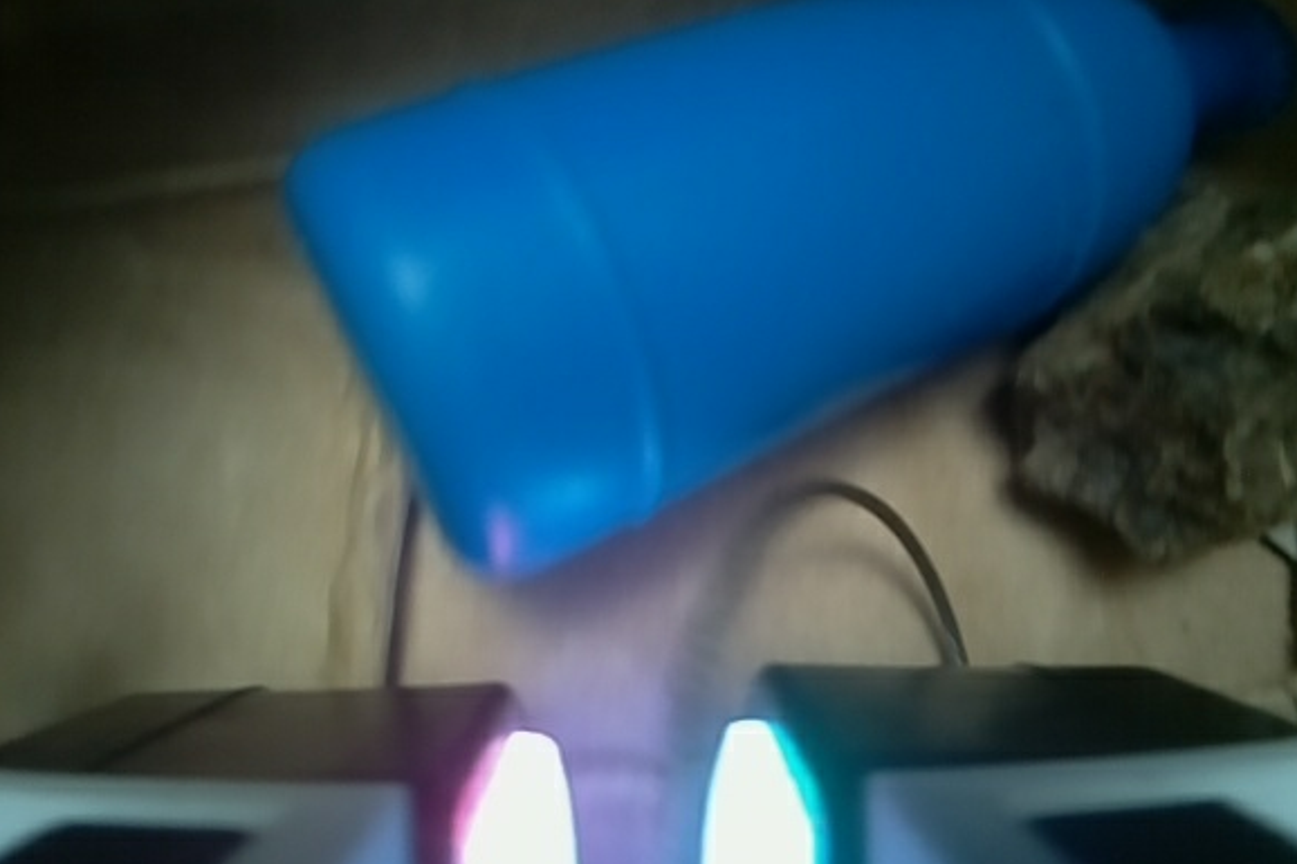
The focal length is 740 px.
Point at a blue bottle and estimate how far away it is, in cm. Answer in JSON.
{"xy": [615, 268], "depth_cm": 4.5}
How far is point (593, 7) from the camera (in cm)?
7.7
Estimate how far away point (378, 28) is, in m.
0.073
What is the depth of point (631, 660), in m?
0.068
